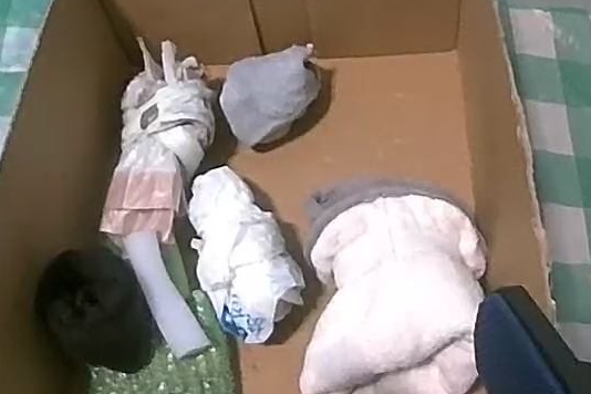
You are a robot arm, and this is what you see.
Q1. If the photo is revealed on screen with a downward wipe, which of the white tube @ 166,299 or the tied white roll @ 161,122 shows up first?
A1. the tied white roll

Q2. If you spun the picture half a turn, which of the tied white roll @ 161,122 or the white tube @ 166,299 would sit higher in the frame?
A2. the white tube

